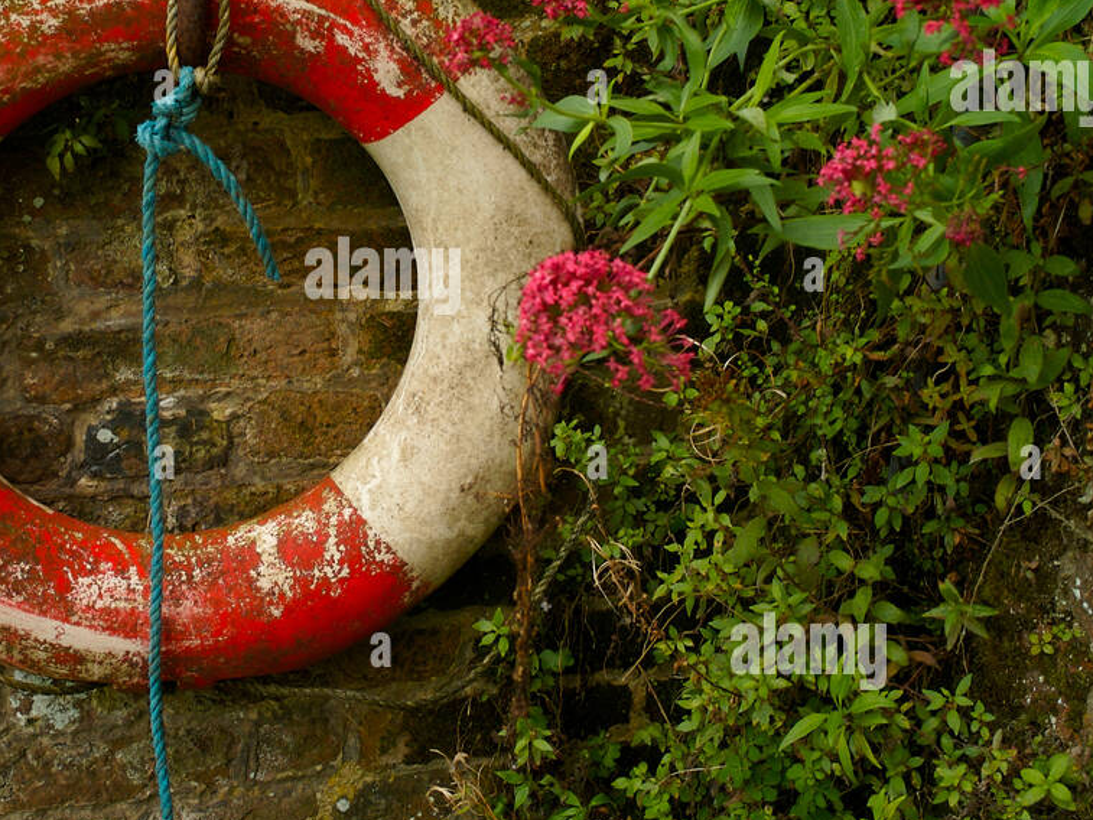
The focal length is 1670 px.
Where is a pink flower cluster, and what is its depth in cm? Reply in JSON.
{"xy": [599, 324], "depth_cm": 110.9}
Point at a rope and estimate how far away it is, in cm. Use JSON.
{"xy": [173, 143], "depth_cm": 122.0}
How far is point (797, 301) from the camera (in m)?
1.392
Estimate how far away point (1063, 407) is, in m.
1.189
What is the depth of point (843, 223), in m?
1.107
